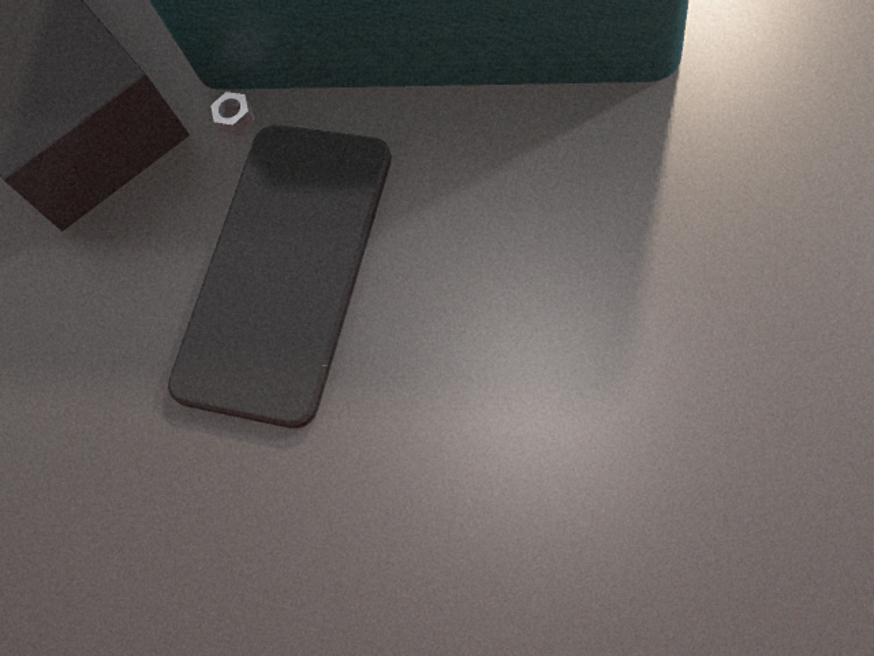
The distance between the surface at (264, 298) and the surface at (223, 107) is 0.119 meters.
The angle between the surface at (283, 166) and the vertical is 90°.
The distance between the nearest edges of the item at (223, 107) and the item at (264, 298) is 0.011 meters.
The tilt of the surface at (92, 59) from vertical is 90°.
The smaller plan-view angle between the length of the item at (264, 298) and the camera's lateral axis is 76°.
